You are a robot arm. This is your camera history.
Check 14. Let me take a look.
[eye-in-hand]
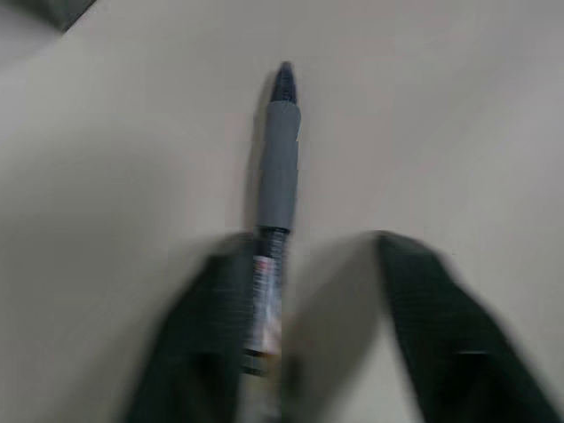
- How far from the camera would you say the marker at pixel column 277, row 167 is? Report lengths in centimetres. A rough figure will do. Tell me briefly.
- Depth: 11 cm.
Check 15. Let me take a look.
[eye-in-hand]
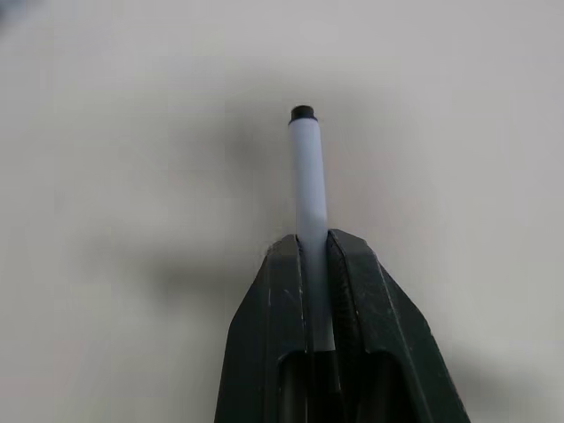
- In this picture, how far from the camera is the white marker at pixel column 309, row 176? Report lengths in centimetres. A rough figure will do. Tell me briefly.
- Around 10 cm.
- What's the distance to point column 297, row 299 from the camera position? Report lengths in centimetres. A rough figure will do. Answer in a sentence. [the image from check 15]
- Point column 297, row 299 sits about 7 cm away.
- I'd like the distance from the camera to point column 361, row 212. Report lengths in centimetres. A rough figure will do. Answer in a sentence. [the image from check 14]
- Point column 361, row 212 sits about 11 cm away.
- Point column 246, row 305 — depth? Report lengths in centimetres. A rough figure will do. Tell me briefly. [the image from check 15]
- Close to 7 cm.
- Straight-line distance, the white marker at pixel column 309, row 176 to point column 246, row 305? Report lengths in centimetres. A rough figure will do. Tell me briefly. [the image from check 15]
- 4 cm
